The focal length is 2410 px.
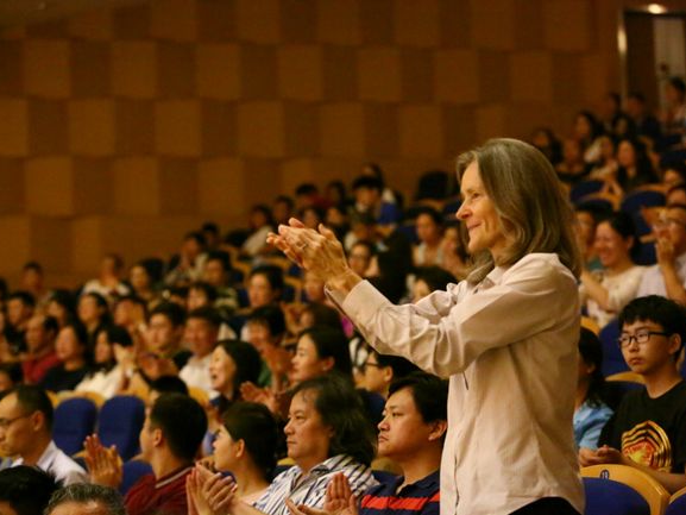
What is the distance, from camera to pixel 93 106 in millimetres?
17325

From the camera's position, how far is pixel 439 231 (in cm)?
1205

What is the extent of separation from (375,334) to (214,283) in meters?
10.4

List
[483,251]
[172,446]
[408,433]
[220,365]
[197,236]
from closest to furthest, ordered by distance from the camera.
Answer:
[483,251], [408,433], [172,446], [220,365], [197,236]

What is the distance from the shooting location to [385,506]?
15.7ft

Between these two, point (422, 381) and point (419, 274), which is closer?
point (422, 381)

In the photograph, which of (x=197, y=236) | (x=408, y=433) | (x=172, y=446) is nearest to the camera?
(x=408, y=433)

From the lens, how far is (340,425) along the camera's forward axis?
5.63 meters

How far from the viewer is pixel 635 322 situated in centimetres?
578

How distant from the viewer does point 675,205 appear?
8237 mm

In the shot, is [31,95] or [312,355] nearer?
[312,355]

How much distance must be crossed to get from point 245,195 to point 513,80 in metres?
2.54

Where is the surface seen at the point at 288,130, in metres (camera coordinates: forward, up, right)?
(18.32, 0.97, -0.42)

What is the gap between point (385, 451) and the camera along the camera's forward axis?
4875mm

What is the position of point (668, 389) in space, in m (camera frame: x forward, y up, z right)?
(5.53, -0.30, 0.75)

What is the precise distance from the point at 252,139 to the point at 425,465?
13398 millimetres

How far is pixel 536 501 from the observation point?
3185 millimetres

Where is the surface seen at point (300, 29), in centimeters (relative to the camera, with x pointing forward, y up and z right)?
(1838, 174, -33)

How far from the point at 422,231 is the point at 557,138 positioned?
6.52 meters

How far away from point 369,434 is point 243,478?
0.45 m

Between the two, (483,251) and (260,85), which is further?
(260,85)

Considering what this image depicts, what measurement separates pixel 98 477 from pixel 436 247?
242 inches

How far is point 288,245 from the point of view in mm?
3310
